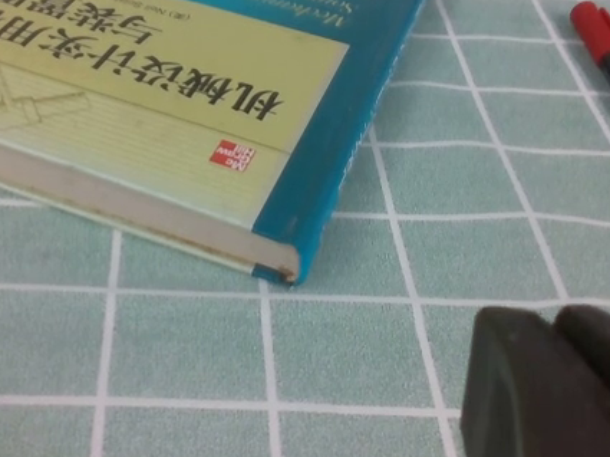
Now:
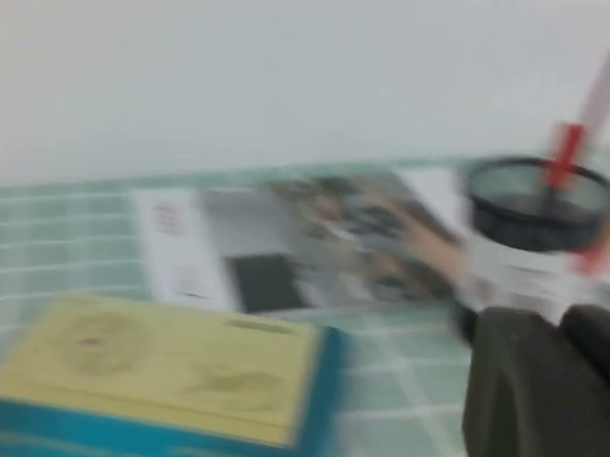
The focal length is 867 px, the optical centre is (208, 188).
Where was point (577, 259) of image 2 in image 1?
out of view
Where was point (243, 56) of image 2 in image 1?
out of view
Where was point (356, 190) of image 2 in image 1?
out of view
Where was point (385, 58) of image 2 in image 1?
out of view
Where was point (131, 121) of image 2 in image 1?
out of view
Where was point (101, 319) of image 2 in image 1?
out of view
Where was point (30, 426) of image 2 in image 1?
out of view
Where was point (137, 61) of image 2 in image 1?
out of view
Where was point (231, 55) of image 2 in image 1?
out of view
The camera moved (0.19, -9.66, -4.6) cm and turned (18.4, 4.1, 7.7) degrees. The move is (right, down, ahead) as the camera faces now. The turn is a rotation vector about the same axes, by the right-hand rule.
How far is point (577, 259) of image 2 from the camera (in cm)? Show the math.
In image 1: out of view, so can't triangulate
Depth by eye: about 50.3 cm
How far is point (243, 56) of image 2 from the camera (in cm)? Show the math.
In image 1: out of view, so can't triangulate
Depth by eye: about 77.3 cm
